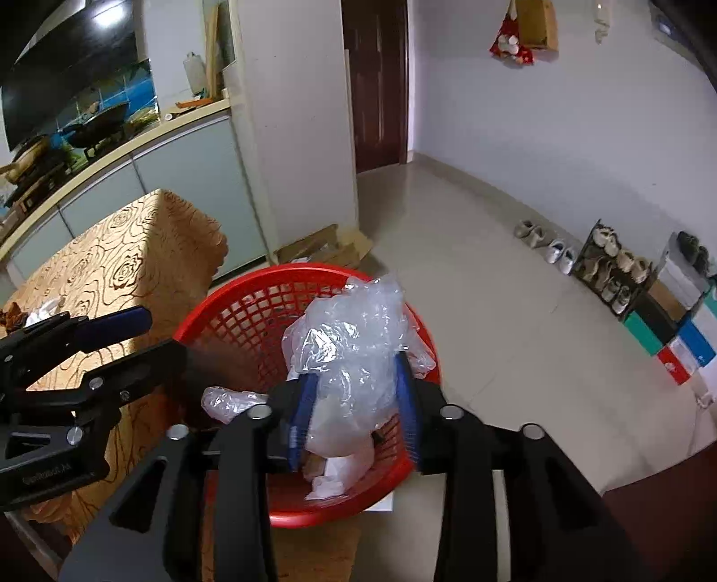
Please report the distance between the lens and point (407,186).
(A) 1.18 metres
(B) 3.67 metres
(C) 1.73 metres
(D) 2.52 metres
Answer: C
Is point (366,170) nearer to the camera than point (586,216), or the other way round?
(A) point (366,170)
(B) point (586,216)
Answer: B
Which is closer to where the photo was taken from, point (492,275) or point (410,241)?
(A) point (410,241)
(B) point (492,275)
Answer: B
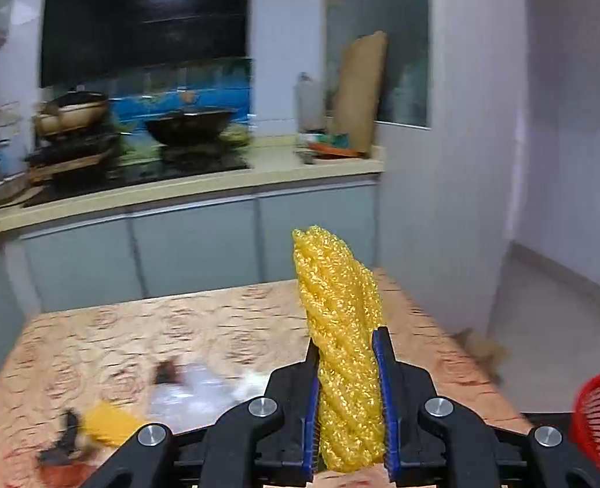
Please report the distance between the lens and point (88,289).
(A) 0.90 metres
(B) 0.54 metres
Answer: A
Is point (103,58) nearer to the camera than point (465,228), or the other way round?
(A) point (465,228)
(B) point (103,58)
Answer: A
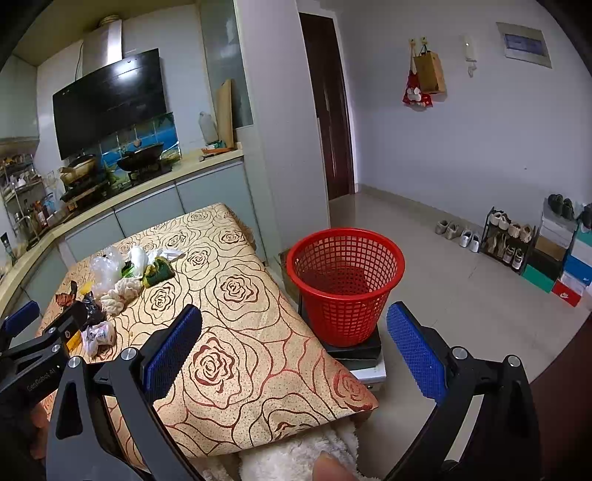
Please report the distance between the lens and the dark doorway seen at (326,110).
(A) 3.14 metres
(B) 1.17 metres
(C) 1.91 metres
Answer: C
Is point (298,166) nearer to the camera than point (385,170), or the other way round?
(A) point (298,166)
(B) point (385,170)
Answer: A
